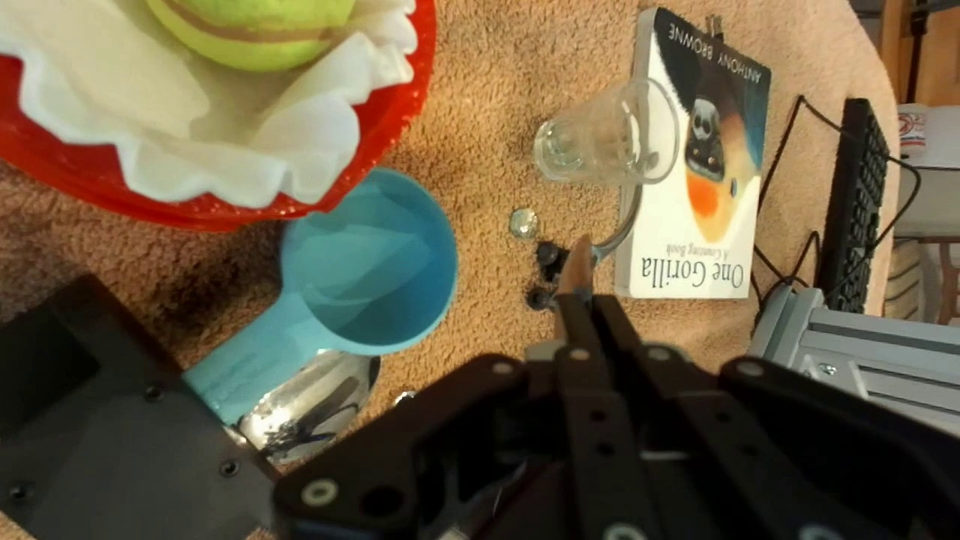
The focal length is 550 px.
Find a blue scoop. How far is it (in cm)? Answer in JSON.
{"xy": [368, 253], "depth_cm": 23.4}
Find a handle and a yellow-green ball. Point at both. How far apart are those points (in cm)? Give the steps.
Handle: pixel (261, 357), depth ≈ 18.0 cm
Yellow-green ball: pixel (255, 34), depth ≈ 15.9 cm
Gap across the image ≈ 9.7 cm
Depth gap = 18.0 − 15.9 = 2.1 cm
Straight-line distance = √(gap across the image² + depth gap²) = √(9.7² + 2.1²) = 9.9 cm
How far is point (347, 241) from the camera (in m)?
0.227
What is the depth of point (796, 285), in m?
0.539
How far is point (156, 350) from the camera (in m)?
0.164
